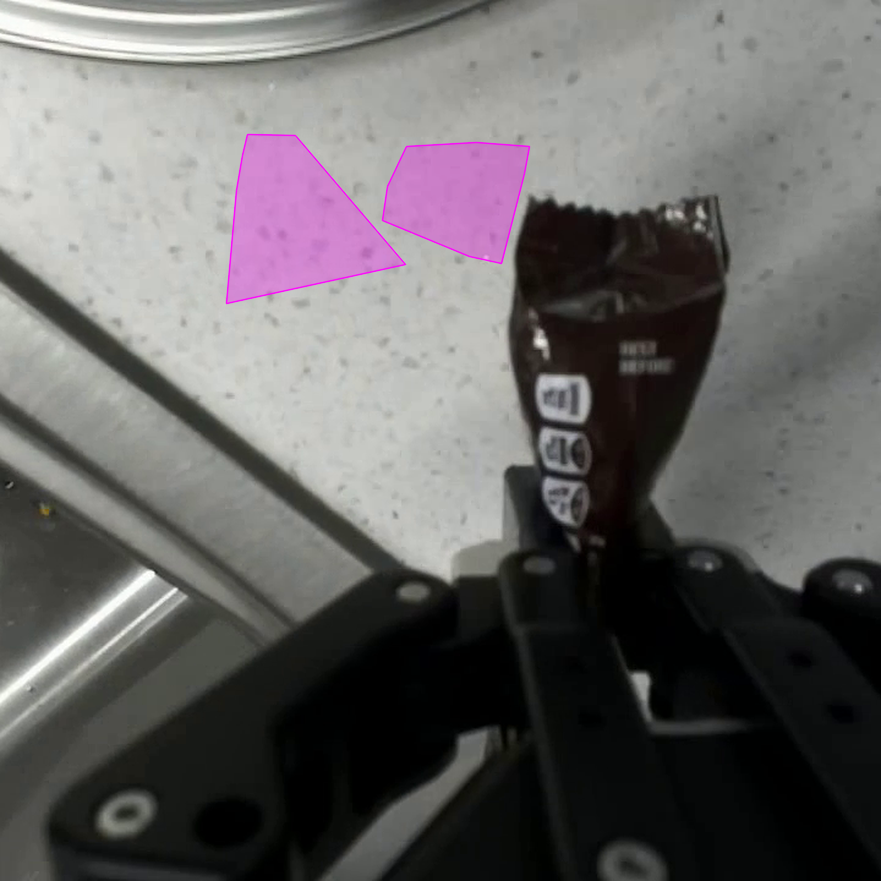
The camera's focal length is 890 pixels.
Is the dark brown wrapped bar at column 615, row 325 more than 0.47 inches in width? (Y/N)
Y

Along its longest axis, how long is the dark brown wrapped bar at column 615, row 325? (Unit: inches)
2.0 inches

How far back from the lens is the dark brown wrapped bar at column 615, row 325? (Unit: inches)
4.9 inches

